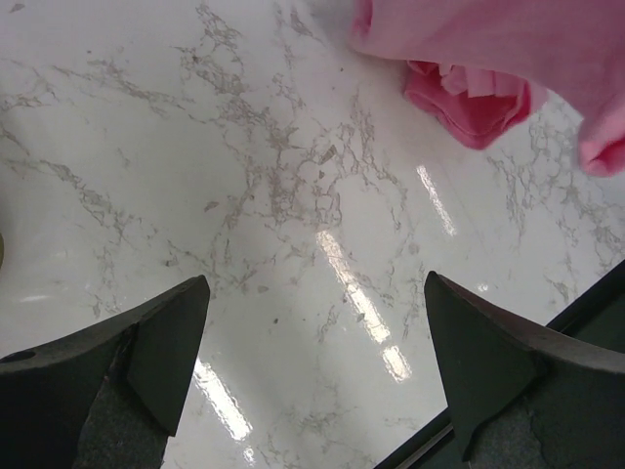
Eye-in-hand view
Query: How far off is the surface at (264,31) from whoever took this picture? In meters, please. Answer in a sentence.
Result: From the lens, the surface at (264,31) is about 0.378 meters away.
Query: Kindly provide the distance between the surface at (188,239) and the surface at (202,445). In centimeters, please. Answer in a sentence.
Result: The distance from the surface at (188,239) to the surface at (202,445) is 18.6 centimeters.
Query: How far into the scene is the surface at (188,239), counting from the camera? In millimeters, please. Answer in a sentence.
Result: The distance from the camera to the surface at (188,239) is 349 millimeters.
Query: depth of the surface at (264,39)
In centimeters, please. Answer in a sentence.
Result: The estimated depth of the surface at (264,39) from the camera is 37.8 centimeters.
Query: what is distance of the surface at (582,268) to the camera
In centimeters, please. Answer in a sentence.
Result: From the lens, the surface at (582,268) is about 47.5 centimeters away.
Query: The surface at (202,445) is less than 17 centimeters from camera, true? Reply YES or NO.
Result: NO.
